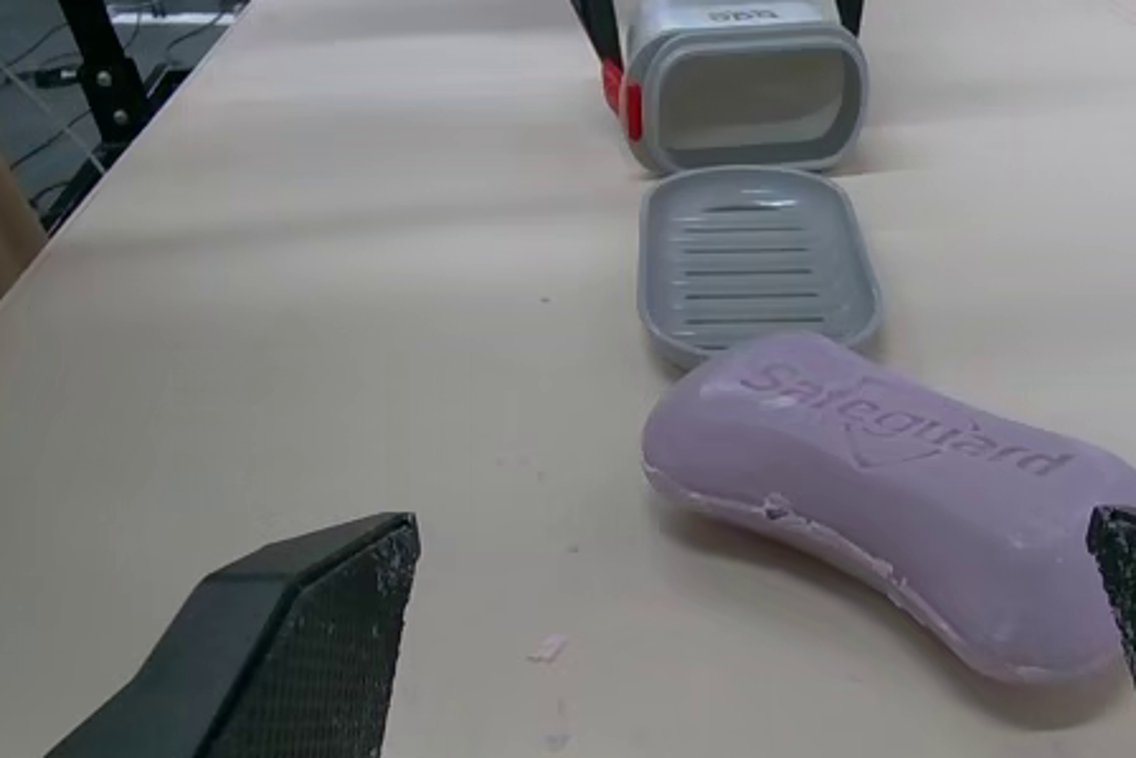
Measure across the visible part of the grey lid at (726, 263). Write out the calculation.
Real size ≈ 5.6 cm
Opposite edges: (640, 274), (862, 247)
Size in pixels = √((862 - 640)² + (274 - 247)²) = 224 px
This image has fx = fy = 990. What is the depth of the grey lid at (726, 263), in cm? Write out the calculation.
Depth = focal length × real size / size in pixels = 990 × 5.6 / 224 = 24.8 cm
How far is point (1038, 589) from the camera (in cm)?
13.9
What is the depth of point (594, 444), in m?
0.204
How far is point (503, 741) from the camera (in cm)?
15.2
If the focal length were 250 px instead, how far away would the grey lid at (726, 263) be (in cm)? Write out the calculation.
Depth = focal length × real size / size in pixels = 250 × 5.6 / 224 = 6.2 cm
